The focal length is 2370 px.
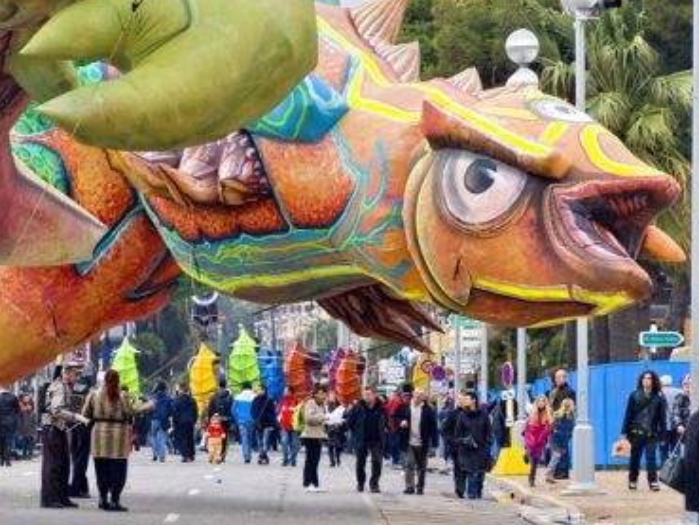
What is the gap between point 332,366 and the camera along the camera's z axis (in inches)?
2552

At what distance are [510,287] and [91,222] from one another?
23.9 feet

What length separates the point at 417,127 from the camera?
25.1 m

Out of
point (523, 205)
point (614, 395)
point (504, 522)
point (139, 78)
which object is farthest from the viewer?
point (614, 395)

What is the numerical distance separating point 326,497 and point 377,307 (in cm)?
673

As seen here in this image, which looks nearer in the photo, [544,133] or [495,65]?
[544,133]

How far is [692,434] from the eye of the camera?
18.2 meters

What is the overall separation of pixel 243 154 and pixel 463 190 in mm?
2449

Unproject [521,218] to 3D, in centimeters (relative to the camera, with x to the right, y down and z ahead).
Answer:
(177, -45, 2445)

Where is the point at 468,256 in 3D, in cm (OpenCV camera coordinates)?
(123, -6, 2445)

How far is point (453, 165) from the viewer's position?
80.7 ft

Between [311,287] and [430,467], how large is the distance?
25.4 meters

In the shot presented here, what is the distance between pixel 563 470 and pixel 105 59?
2778 cm

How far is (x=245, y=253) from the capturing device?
1007 inches

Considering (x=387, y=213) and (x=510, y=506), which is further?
(x=510, y=506)

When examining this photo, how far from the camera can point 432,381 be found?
194 ft

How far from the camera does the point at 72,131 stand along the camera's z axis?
12.5 metres

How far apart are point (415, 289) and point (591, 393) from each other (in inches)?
754

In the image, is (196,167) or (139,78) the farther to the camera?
(196,167)

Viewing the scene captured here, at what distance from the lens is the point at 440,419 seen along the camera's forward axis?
4723 centimetres

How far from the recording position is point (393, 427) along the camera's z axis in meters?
40.5

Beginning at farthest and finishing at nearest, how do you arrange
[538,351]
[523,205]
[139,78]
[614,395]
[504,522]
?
[538,351], [614,395], [504,522], [523,205], [139,78]

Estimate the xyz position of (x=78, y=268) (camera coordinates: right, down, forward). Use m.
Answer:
(-3.09, 0.07, 27.11)
